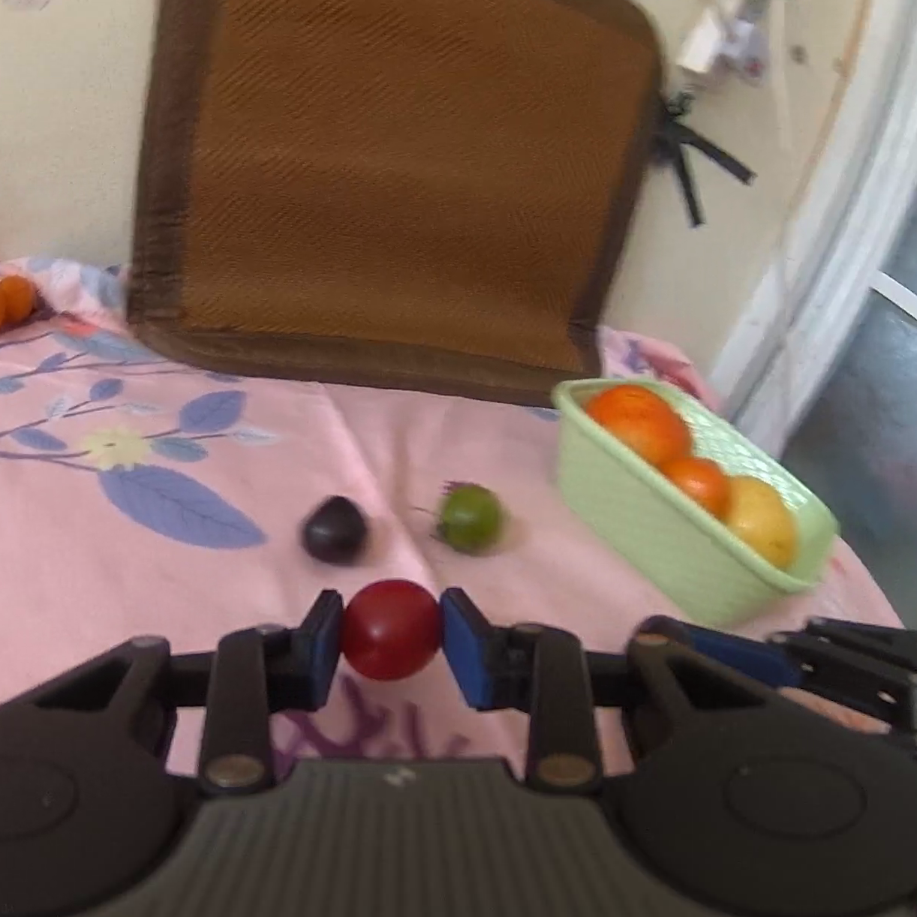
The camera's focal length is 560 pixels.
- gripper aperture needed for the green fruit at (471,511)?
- Approx. 2.7 centimetres
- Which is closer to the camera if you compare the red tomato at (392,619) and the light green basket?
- The red tomato
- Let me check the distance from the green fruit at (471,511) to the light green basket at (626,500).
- Approx. 8.9 centimetres
